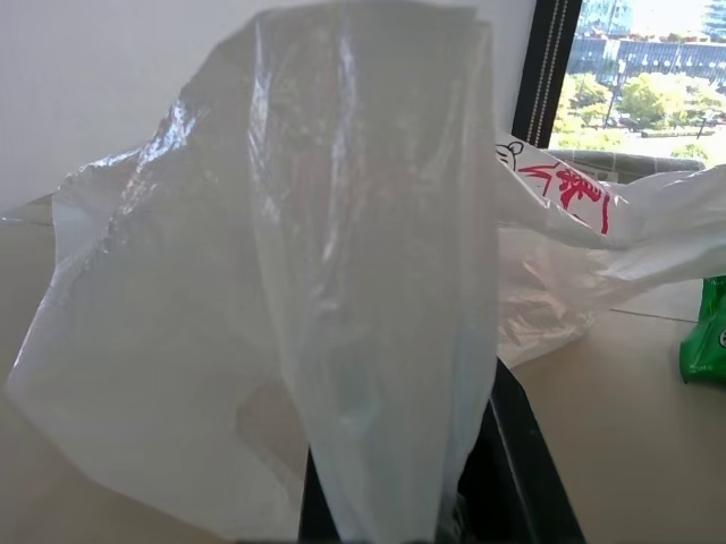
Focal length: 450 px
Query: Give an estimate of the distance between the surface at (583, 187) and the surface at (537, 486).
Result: 17.4 centimeters.
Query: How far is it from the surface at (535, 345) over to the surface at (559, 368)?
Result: 1.5 centimeters.
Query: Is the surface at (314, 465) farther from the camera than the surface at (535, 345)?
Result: Nope.
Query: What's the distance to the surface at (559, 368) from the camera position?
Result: 20.1 centimeters.
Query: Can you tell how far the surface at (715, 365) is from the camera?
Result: 19.5 centimeters.
